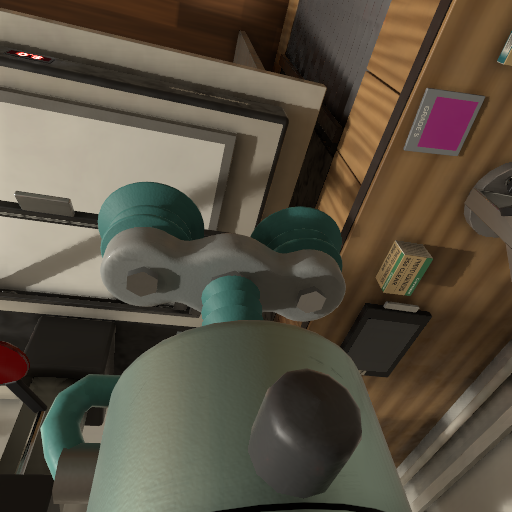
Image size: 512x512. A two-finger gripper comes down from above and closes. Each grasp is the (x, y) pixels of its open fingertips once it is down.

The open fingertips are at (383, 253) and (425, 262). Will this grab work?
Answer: Yes

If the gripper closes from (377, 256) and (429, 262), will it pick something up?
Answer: Yes

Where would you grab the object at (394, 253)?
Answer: [[375, 285], [398, 238]]

